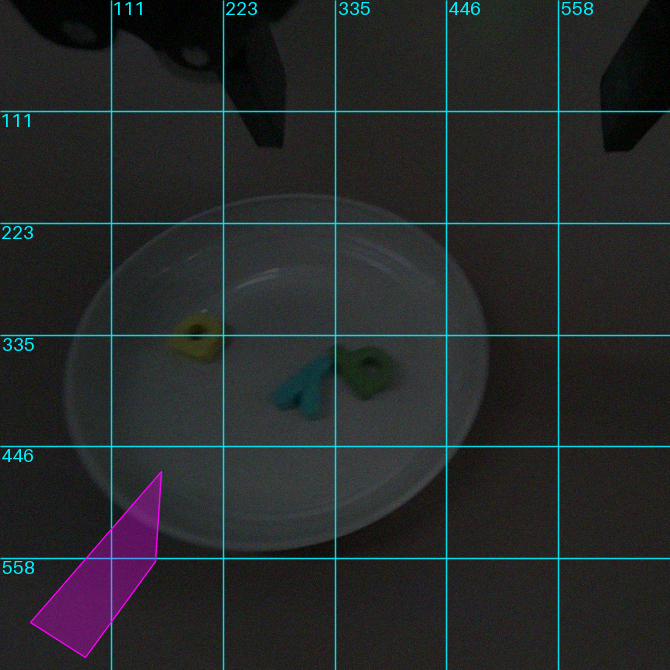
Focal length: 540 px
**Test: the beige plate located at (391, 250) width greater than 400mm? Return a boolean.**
false

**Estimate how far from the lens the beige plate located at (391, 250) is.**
310mm

